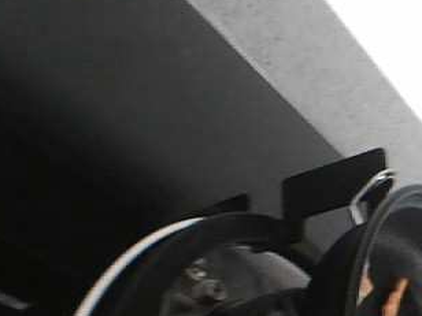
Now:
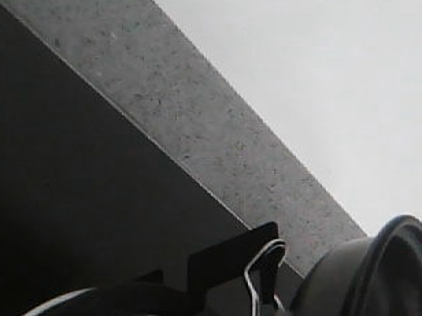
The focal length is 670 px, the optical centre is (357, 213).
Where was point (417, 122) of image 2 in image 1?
out of view
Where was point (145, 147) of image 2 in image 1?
[228, 53]
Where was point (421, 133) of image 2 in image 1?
out of view
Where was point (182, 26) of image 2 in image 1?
out of view
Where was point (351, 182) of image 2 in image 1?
out of view
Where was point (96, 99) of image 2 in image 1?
out of view
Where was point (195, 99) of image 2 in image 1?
out of view
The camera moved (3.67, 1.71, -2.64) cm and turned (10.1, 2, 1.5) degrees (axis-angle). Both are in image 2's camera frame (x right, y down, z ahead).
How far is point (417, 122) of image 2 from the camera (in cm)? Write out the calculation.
Match in image 1: out of view, so can't triangulate
Depth ≈ 45.7 cm
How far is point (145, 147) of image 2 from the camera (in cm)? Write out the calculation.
Match in image 1: (228, 53)
Lens distortion: small
With the camera's turn undone = (228, 53) rotated by (-10.1, -2, -1.5) degrees = (205, 177)
Shift in x = 205 − 145 = 60 px
Pixels from centre = 205 − 357 = -152 px
Depth = (focal length × move right − pixels from centre × move ahead) ÷ shift = (670 × 3.67 − (-152) × (-2.64)) ÷ 60 = (2458.9 − 401.28) ÷ 60 = 2057.62 ÷ 60 = 34.3 cm
